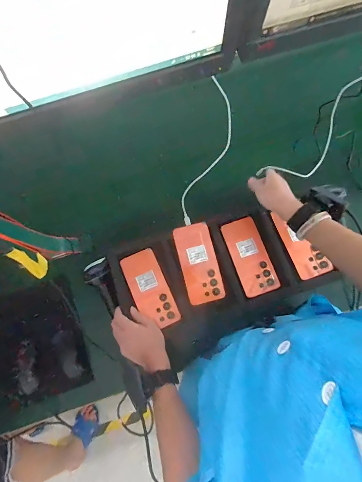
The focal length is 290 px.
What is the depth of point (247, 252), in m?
0.64
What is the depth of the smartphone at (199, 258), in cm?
62.4
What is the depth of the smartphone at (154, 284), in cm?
62.2
